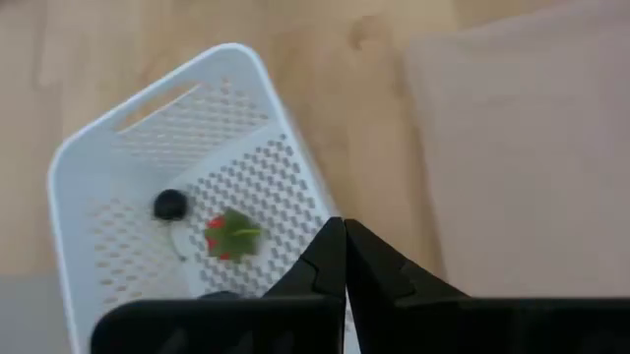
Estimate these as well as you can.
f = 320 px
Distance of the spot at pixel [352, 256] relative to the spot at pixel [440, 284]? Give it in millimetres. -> 26 mm
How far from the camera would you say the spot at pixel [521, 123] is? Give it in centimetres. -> 19.4 cm
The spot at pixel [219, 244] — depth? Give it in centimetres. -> 22.9 cm
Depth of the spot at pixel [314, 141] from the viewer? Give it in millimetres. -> 235 mm
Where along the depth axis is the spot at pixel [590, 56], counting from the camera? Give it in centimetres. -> 18.9 cm
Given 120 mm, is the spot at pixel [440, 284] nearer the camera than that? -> yes
